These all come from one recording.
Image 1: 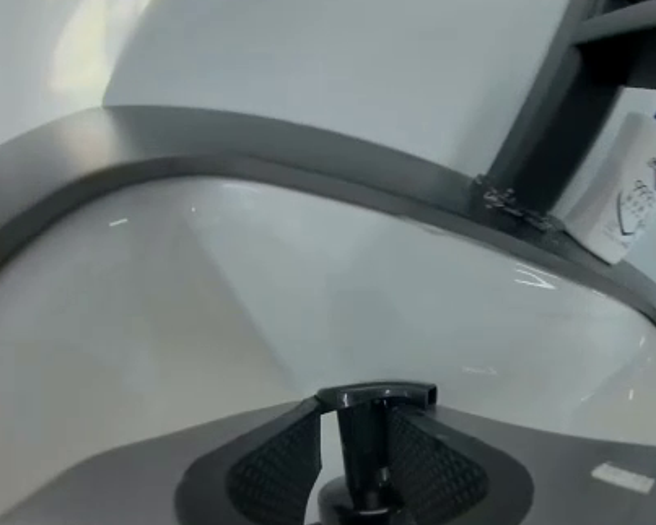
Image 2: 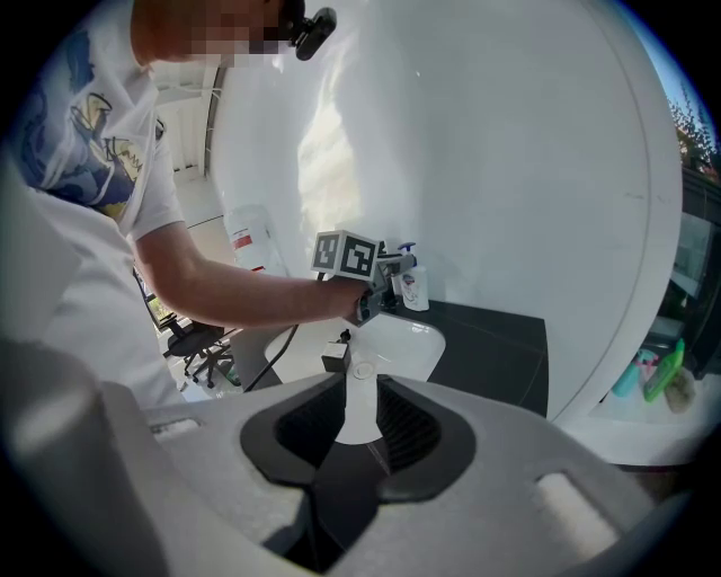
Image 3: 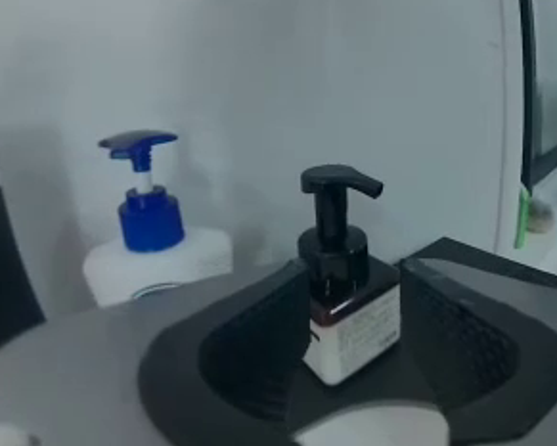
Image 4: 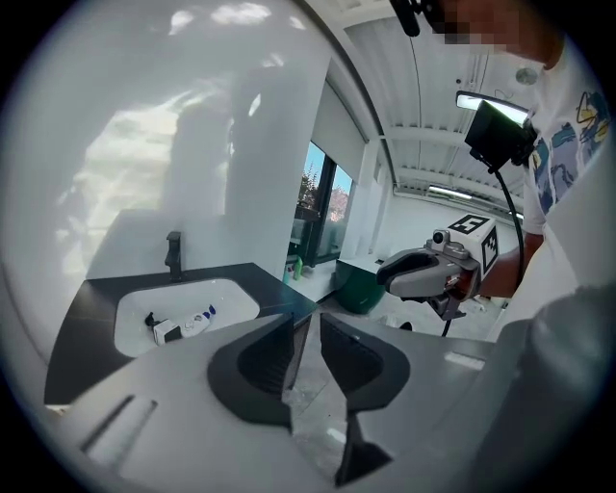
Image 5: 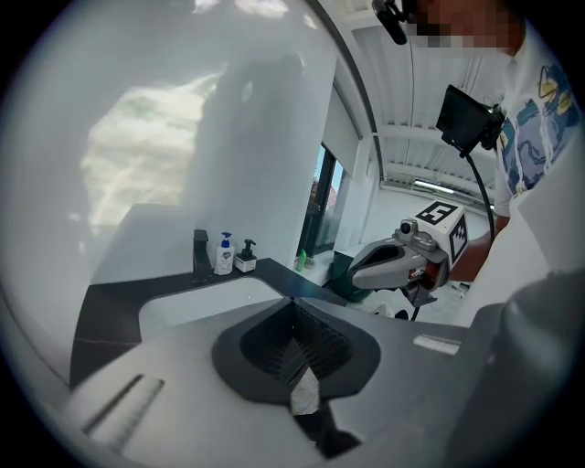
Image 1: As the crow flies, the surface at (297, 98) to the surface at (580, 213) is two hundred thirty-three millimetres.
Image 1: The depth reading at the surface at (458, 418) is sixty-seven millimetres.
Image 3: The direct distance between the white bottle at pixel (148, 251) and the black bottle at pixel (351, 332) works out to one hundred twenty-eight millimetres.
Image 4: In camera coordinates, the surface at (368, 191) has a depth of two thousand seventy millimetres.
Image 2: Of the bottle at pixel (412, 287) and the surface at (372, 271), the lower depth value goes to the surface at (372, 271).
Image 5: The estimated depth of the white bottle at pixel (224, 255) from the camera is four hundred seventy-nine millimetres.
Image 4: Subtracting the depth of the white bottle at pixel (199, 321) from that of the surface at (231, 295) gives one hundred twenty-one millimetres.
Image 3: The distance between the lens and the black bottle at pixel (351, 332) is one hundred ninety millimetres.
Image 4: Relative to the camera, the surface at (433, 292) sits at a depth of one hundred thirty-three millimetres.
